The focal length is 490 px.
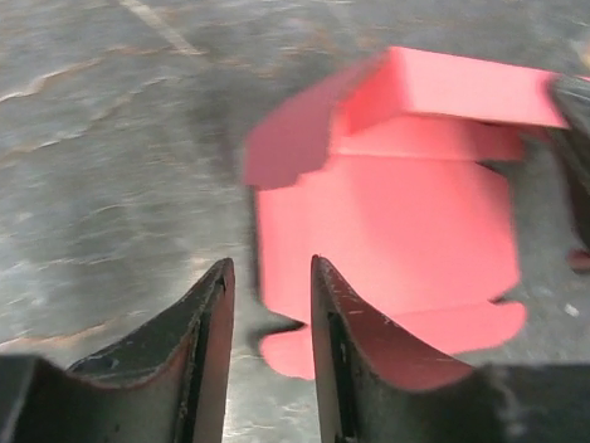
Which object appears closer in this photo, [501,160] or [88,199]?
[88,199]

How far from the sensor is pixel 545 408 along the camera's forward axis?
0.033m

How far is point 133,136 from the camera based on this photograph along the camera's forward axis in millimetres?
199

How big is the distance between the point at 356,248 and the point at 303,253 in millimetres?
29

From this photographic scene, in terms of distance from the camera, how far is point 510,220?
29.8 centimetres

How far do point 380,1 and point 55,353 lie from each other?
0.744ft

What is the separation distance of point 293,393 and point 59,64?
173mm

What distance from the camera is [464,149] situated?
10.96 inches

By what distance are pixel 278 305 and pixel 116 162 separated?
0.094 metres

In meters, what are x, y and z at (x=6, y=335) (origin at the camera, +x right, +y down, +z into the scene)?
(-0.106, 0.042, 0.178)

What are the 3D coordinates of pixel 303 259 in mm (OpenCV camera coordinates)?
(4, 18, 232)

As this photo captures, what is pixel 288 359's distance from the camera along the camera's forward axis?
0.228 meters

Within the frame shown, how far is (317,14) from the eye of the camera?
240 millimetres

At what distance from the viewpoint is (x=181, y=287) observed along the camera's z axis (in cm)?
20.8

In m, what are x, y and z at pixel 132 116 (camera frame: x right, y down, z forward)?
(-0.067, -0.043, 0.199)

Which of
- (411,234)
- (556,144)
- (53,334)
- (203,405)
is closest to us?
(203,405)

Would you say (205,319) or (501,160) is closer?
(205,319)

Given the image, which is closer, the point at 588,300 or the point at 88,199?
the point at 88,199

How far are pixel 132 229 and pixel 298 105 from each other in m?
0.085

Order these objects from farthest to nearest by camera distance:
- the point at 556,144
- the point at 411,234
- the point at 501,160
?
the point at 501,160 → the point at 411,234 → the point at 556,144

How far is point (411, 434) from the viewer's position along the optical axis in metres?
0.050

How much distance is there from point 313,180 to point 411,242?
66 millimetres

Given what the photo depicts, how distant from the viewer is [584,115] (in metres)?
0.192
